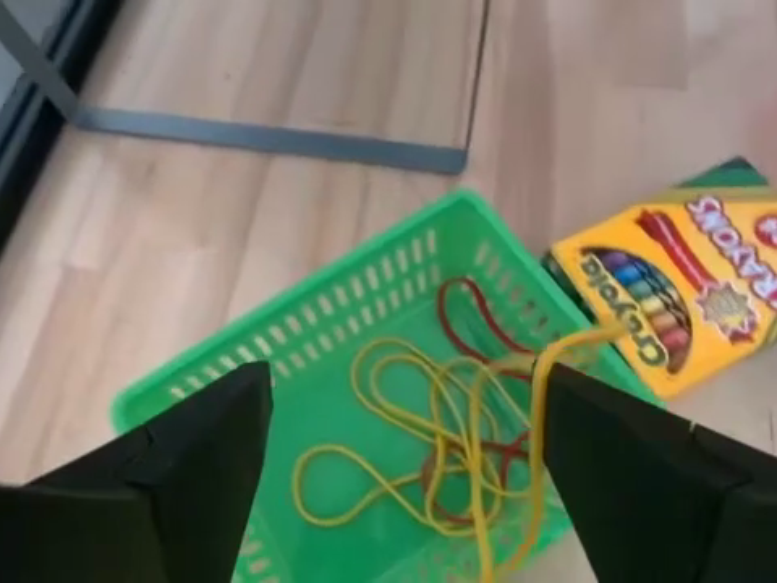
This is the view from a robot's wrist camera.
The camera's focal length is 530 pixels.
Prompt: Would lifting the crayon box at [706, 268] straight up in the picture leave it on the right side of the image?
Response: Yes

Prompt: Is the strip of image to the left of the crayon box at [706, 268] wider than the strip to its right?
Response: Yes

